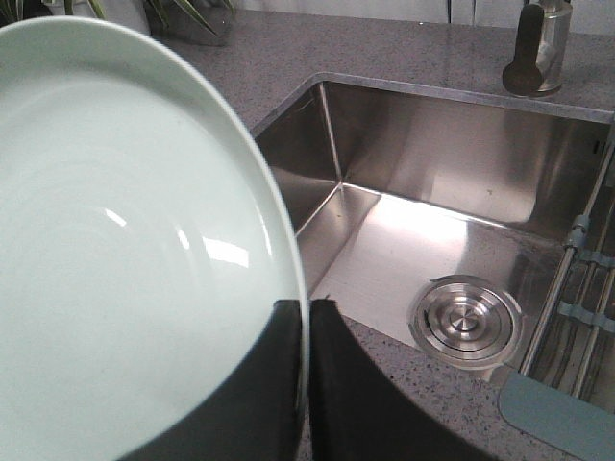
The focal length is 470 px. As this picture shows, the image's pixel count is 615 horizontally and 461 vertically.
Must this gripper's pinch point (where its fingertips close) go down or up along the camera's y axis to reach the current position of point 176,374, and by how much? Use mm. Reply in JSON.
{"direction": "down", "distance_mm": 18}

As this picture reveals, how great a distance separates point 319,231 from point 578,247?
1.354 feet

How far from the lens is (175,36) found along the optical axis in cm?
91.1

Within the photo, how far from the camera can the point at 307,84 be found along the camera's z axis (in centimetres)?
68.8

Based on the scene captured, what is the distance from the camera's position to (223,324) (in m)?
0.145

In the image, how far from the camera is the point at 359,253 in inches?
27.81

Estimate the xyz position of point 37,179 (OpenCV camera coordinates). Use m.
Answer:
(-0.093, -0.012, 0.164)

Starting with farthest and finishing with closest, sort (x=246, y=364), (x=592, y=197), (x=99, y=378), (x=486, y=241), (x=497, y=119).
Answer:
(x=486, y=241) > (x=497, y=119) > (x=592, y=197) > (x=99, y=378) > (x=246, y=364)

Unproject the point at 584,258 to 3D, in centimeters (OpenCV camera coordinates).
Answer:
(25.8, 4.2, 44.9)

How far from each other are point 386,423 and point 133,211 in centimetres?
11.6

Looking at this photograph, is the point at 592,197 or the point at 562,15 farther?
the point at 562,15

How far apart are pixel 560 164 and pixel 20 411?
23.04 inches

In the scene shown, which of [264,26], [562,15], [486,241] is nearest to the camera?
[562,15]

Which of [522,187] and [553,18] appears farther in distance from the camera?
[522,187]

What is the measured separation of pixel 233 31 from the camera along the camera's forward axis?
0.883 meters

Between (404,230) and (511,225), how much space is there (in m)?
0.148

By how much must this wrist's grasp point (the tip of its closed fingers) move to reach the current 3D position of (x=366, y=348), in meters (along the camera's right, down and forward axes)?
(0.044, 0.072, 0.240)

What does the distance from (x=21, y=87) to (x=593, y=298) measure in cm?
45.6

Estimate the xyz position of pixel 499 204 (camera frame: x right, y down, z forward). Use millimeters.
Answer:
(263, -14, 659)

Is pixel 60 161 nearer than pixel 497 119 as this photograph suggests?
Yes

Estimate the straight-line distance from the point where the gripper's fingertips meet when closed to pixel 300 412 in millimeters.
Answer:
21

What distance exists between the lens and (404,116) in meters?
0.657

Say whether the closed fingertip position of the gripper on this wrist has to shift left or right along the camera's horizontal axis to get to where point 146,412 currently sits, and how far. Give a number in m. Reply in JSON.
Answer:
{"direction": "left", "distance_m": 0.049}

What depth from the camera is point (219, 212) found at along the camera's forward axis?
15.0 cm

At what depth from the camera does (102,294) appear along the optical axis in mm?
154

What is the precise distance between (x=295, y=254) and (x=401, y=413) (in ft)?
0.225

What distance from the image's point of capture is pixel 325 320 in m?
0.103
